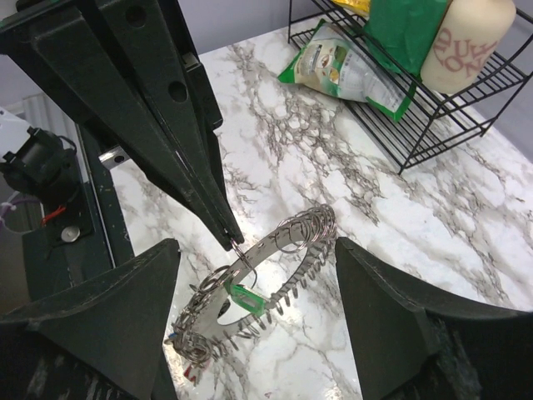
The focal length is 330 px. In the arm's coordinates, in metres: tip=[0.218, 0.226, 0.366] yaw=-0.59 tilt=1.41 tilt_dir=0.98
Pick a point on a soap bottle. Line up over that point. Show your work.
Soap bottle: pixel (472, 28)
Spot straight below the gripper: (266, 346)
Gap right in the picture: about 0.263 m
Gap up in the picture: about 0.329 m
Picture right, in the arm's axes = (cos(yaw), sin(yaw)) = (cos(-0.59), sin(-0.59)) = (0.831, -0.556)
Picture up, in the arm's axes = (-sin(yaw), cos(yaw)) = (0.556, 0.831)
Move = gap right * picture right + gap up * picture up = 0.263 * (0.831, -0.556) + 0.329 * (0.556, 0.831) = (0.401, 0.127) m
Target = tip + move = (0.218, 0.226) + (0.401, 0.127) = (0.619, 0.353) m
Distance to move = sqrt(0.401^2 + 0.127^2) = 0.421 m
Already lined up (within 0.02 m)? 0.421 >= 0.02, so no
